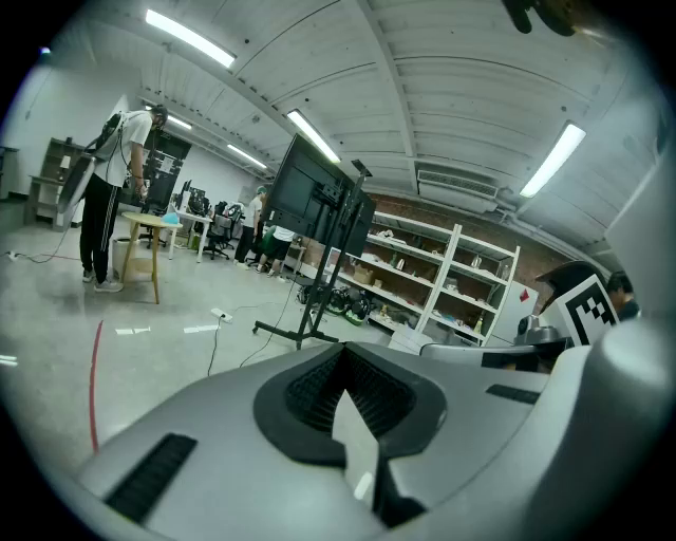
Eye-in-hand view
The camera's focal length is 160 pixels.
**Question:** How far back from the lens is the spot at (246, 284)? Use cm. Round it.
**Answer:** 232 centimetres.

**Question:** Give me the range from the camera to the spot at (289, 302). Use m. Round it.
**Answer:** 2.35 metres.

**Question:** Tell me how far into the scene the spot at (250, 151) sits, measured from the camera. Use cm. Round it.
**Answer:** 349 centimetres.

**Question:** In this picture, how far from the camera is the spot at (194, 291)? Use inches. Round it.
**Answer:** 58 inches.

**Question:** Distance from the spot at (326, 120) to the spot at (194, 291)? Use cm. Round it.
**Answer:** 306 centimetres.

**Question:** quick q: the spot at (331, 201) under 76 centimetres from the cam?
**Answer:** No.

